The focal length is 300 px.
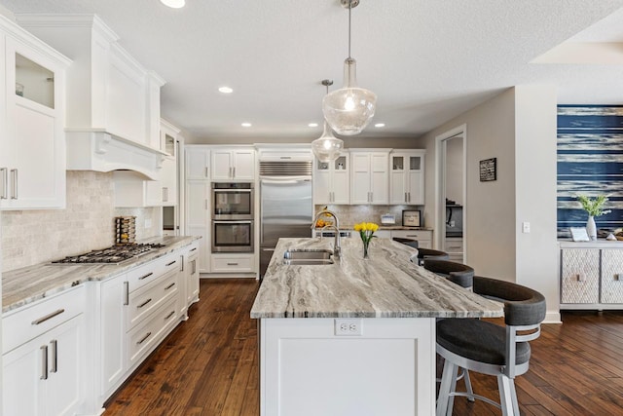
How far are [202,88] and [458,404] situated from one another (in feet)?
12.1

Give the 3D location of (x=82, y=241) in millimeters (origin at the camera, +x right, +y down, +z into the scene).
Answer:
(-1901, 274, 2471)

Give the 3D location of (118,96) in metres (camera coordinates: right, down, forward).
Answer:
(-1.60, -0.92, 2.46)

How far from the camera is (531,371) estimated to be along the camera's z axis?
7.80 feet

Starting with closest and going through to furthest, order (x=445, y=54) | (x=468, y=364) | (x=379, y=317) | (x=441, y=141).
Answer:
(x=379, y=317) < (x=468, y=364) < (x=445, y=54) < (x=441, y=141)

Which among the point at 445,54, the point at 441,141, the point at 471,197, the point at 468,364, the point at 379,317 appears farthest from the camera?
the point at 441,141

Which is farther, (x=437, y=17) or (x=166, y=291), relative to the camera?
(x=166, y=291)

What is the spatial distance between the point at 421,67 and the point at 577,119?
8.50 ft

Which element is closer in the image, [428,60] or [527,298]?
[527,298]

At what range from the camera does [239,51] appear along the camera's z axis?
2.51 meters

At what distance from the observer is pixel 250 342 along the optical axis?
2.89 meters

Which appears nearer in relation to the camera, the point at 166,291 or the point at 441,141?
the point at 166,291

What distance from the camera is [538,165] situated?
3.23m

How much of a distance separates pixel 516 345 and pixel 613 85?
11.7ft

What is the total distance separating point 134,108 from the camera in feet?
8.87

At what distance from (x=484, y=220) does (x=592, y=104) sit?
6.79 feet

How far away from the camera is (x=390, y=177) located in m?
5.64

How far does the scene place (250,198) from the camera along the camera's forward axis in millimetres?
5242

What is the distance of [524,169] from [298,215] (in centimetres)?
323

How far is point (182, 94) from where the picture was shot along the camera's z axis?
3.53m

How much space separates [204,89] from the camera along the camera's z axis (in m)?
3.35

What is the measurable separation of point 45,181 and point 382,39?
2517 mm

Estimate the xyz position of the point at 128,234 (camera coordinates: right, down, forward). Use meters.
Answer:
(-1.80, 0.26, 2.95)
